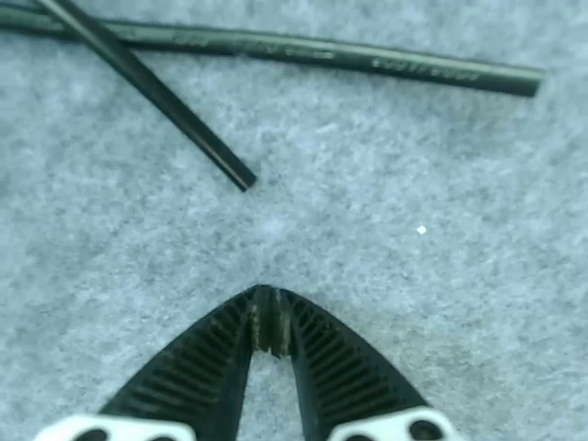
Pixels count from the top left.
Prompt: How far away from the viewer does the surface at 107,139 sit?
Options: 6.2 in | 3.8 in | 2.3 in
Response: 3.8 in

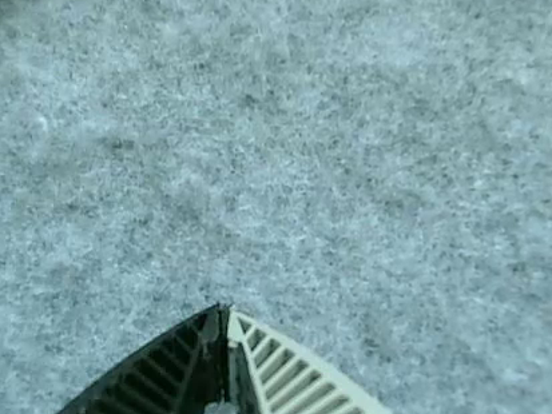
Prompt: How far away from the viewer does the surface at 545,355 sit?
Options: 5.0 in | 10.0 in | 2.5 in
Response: 5.0 in

